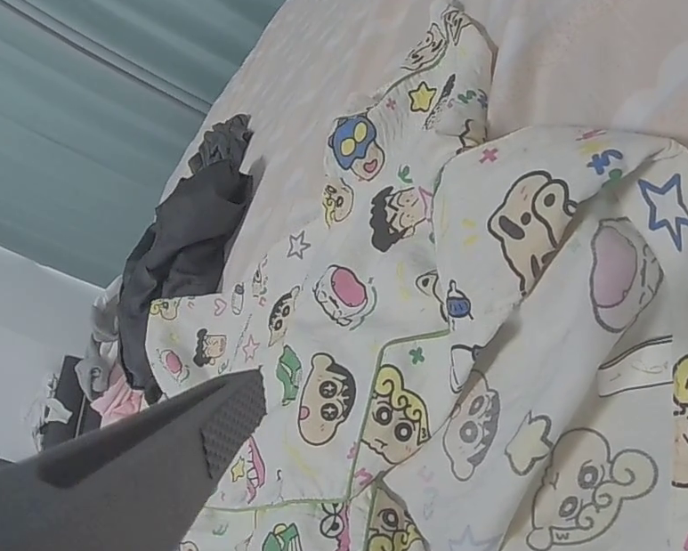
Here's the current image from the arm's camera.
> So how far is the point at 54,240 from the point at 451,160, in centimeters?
Best guess: 282.0 centimeters.
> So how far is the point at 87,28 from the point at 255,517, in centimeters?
Best guess: 175.4 centimeters.
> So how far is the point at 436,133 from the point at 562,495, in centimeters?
Best guess: 16.9 centimeters.
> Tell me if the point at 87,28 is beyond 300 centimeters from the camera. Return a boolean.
False
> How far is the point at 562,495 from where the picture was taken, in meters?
About 0.151 meters.
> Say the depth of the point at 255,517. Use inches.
13.6 inches or so.
